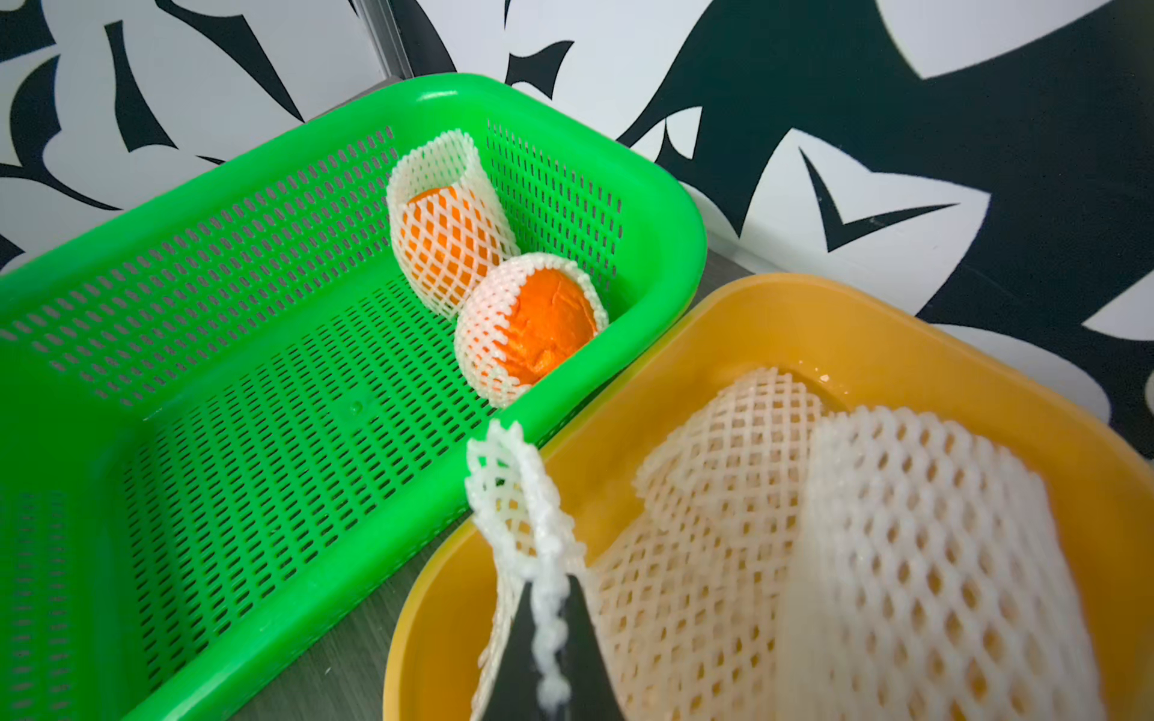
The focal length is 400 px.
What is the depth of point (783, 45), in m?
0.231
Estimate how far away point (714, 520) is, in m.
0.159
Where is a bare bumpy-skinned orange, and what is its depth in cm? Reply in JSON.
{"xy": [550, 328], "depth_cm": 18.5}
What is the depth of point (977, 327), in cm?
23.5
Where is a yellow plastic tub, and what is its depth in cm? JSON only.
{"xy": [863, 354], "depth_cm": 19.0}
